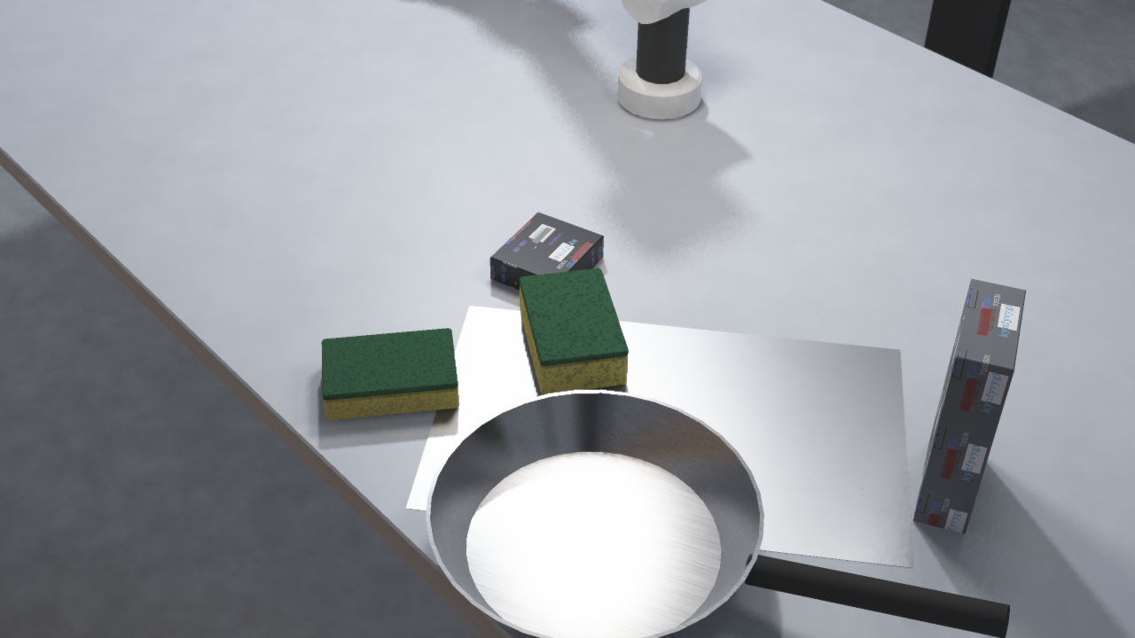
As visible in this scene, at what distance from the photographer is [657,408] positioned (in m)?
1.05

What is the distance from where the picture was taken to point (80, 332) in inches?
101.10

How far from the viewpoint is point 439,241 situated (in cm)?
127.7

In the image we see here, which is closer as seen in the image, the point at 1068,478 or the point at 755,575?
the point at 755,575

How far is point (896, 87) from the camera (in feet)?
4.91

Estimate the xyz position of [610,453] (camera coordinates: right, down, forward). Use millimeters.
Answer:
(34, 105, 1063)

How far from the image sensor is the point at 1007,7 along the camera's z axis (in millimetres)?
2630

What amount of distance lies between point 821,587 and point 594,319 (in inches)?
12.71

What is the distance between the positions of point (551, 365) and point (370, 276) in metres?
0.23

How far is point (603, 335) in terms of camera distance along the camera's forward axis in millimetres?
1117

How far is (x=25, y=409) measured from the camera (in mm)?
2409

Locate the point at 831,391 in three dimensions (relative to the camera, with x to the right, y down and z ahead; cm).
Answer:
(21.8, 6.0, 112.5)

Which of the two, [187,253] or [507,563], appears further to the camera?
[187,253]

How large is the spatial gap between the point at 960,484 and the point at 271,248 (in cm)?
65.5

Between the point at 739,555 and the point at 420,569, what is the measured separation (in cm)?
23.5

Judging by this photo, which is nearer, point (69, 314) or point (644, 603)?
point (644, 603)

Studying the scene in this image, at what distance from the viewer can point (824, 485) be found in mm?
1045
